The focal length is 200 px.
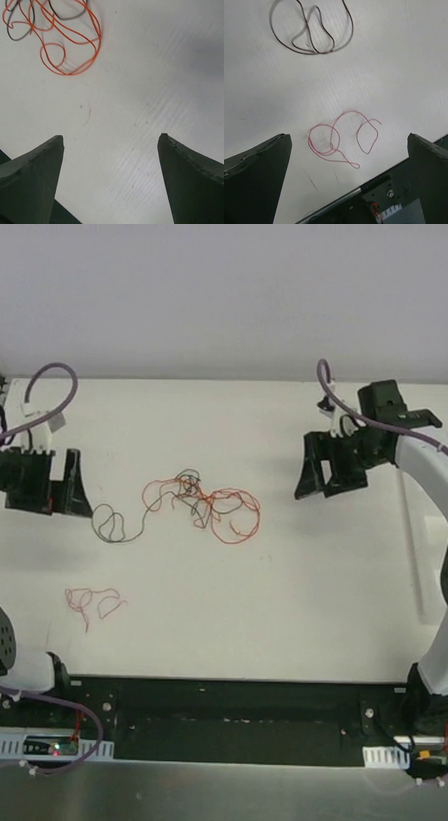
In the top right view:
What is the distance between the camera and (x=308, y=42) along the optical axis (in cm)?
27.1

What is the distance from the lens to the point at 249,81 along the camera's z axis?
0.883 feet

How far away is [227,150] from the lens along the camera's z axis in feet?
0.969

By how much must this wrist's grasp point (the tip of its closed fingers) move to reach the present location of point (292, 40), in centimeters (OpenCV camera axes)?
(-6.5, -11.2, 11.5)

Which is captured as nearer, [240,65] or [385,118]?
[240,65]

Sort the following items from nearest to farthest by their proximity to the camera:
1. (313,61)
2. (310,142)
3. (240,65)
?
(240,65), (313,61), (310,142)

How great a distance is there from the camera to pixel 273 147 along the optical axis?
0.387 feet

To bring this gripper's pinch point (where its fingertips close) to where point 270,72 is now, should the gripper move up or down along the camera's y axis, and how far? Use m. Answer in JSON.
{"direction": "up", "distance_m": 0.071}

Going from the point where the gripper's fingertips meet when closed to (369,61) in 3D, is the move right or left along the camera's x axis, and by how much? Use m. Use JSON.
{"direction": "right", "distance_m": 0.043}

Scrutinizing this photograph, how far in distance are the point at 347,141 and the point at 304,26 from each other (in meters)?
0.193

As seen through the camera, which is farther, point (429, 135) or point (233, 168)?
point (429, 135)

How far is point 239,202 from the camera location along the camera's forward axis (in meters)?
0.084

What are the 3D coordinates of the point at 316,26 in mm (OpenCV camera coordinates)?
(-26, -113, 266)

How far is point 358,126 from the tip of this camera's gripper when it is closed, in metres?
0.199

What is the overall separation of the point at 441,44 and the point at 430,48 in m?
0.024

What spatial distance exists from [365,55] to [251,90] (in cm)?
17.0

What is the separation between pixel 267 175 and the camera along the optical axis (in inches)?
4.36

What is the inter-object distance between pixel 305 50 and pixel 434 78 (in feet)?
0.774

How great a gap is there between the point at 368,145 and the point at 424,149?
25.8 cm

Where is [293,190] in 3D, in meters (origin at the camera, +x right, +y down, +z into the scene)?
(-0.075, 0.137, 0.356)

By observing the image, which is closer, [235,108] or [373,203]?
[235,108]

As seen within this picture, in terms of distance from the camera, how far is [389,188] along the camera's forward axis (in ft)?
1.367

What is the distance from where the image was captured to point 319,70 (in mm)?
290

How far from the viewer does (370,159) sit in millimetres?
382

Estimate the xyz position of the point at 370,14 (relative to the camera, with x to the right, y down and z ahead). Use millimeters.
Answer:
(49, -139, 281)

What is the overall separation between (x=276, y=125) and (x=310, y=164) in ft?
0.308

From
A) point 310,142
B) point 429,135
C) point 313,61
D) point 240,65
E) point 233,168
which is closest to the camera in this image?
point 233,168
